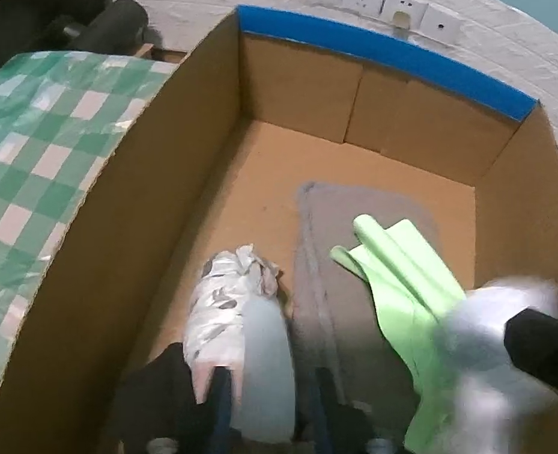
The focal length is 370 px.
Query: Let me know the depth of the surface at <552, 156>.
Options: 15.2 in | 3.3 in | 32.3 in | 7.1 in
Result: 7.1 in
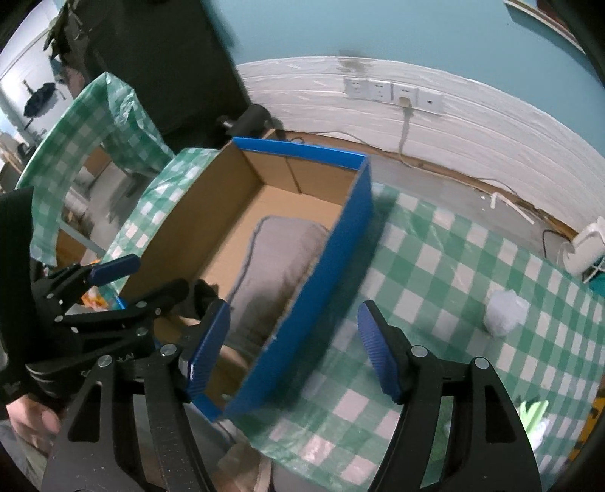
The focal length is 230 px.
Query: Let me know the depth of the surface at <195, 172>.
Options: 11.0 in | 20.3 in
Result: 20.3 in
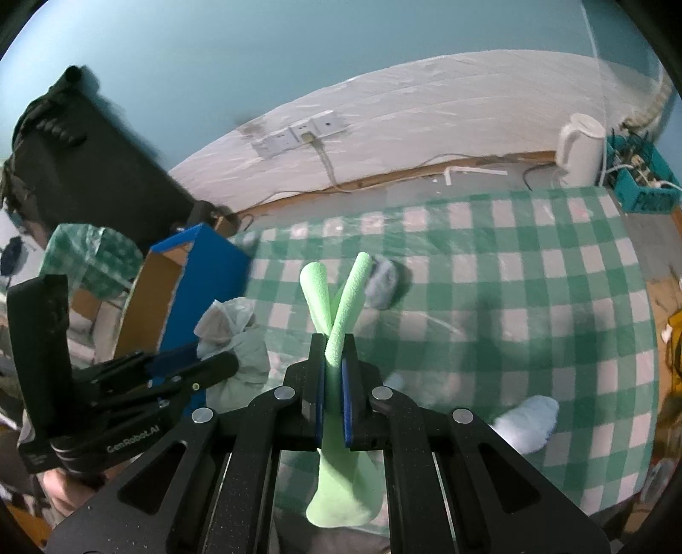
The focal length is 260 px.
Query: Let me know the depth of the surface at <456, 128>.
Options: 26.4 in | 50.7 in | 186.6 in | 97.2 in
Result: 26.4 in
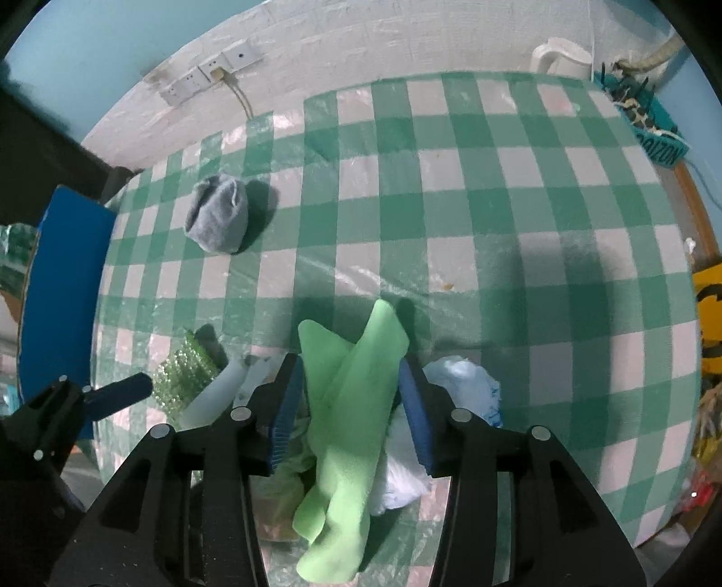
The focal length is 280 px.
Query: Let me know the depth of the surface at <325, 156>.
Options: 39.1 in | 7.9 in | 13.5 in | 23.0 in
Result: 7.9 in
